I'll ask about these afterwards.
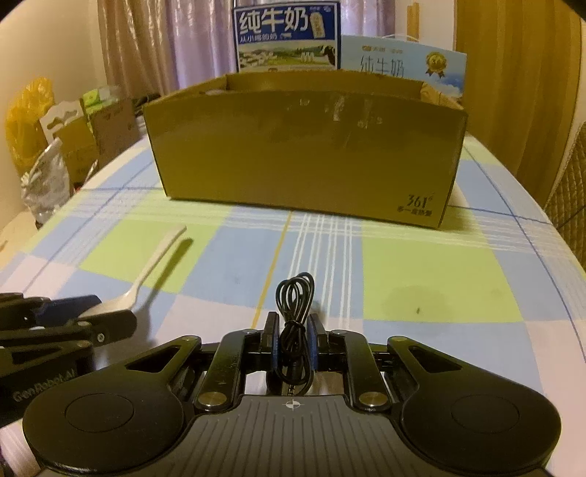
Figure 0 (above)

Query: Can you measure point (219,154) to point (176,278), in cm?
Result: 13.4 centimetres
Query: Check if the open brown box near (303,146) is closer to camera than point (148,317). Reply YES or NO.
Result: NO
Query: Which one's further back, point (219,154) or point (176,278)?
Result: Point (219,154)
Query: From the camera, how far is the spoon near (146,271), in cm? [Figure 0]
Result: 22.6 centimetres
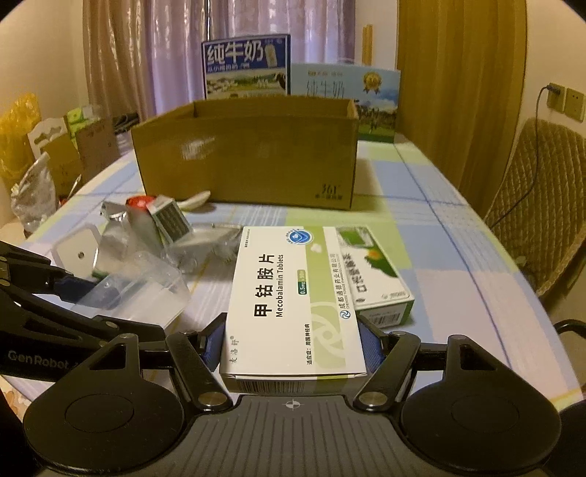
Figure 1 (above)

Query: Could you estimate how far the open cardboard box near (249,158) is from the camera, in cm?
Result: 34.8 centimetres
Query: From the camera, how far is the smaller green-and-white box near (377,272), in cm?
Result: 22.9 centimetres
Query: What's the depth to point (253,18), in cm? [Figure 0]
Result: 41.2 centimetres
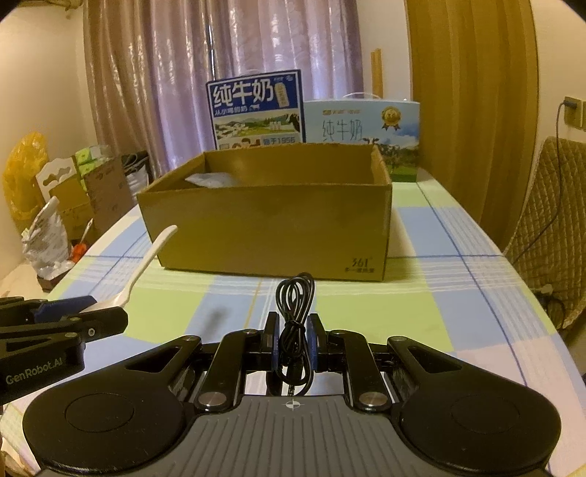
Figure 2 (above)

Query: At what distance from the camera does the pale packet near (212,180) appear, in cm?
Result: 39.4 centimetres
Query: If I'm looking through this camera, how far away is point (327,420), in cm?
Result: 5.1 centimetres
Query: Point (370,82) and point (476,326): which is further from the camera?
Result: Point (370,82)
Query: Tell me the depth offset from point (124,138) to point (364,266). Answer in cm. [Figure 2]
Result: -123.6 centimetres
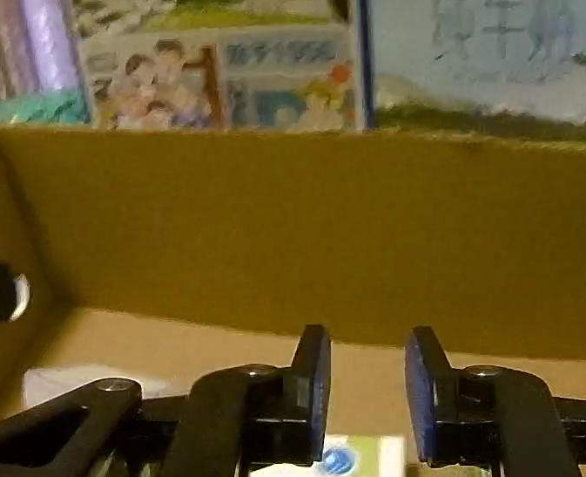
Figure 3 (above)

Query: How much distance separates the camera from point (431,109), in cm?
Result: 42.9 centimetres
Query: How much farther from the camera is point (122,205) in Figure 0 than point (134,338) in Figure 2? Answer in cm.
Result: 5.1 centimetres
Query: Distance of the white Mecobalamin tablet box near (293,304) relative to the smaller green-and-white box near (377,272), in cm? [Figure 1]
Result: 12.0 centimetres
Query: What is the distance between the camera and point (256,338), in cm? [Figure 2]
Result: 9.8 centimetres
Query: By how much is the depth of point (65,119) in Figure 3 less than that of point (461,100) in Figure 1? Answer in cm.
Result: 12.6 centimetres
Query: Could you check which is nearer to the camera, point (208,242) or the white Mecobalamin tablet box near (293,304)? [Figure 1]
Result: The white Mecobalamin tablet box near (293,304)
